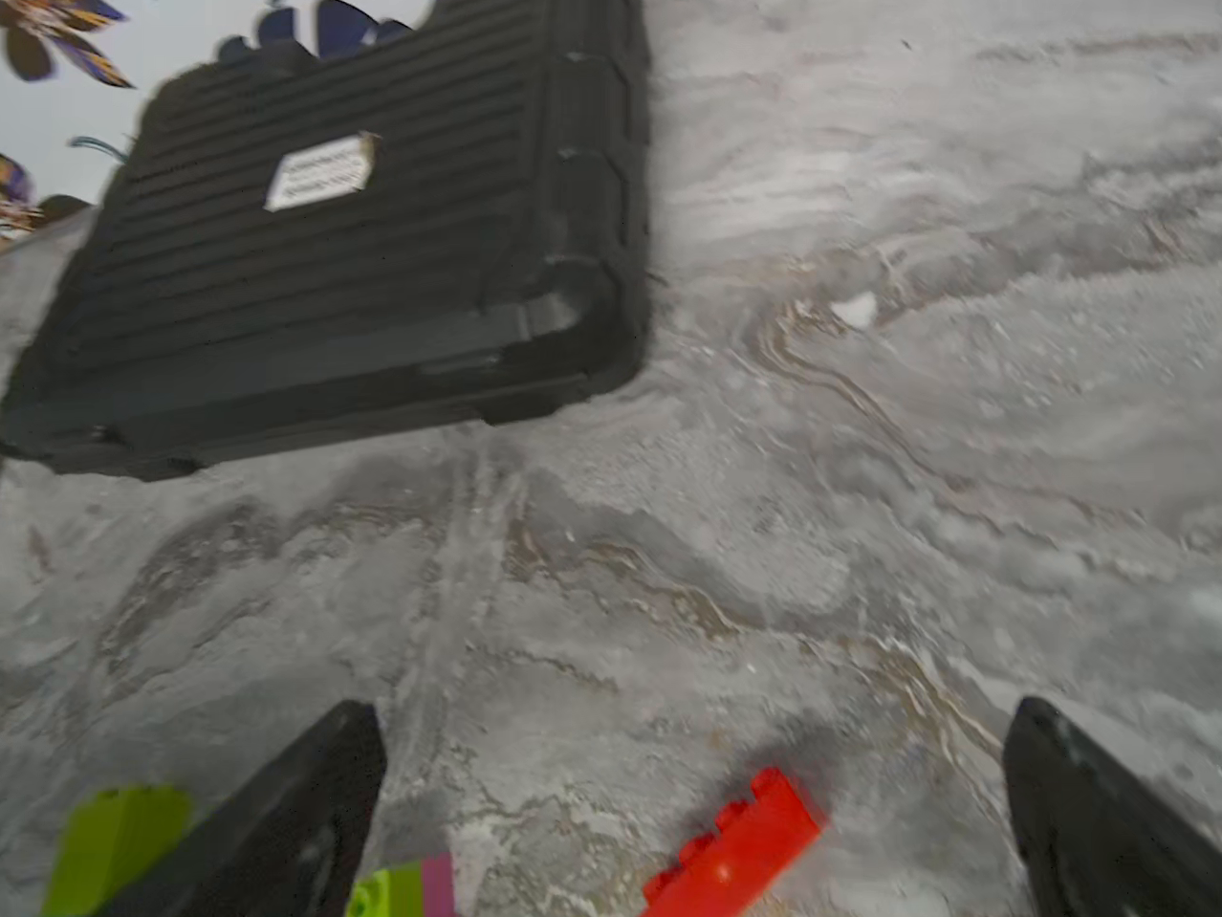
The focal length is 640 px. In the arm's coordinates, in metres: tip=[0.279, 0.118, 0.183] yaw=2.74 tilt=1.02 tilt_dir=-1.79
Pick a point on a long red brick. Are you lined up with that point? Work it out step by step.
Long red brick: pixel (730, 865)
Going straight down, the gripper lands at: (831, 765)
Offset right in the picture ≈ -0.032 m
Offset up in the picture ≈ -0.027 m
Picture right, in the arm's axes = (cos(yaw), sin(yaw)) = (cos(2.74), sin(2.74)) = (-0.920, 0.391)
Picture up, in the arm's axes = (-sin(yaw), cos(yaw)) = (-0.391, -0.920)
Move = offset right × picture right + offset up × picture up = -0.032 × (-0.920, 0.391) + (-0.027) × (-0.391, -0.920) = (0.040, 0.012) m
New position = tip + move = (0.279, 0.118) + (0.040, 0.012) = (0.319, 0.130) m
Distance to move = √(0.040² + 0.012²) = 0.042 m
Lined up (within 0.02 m)? 0.042 ≥ 0.02, so no
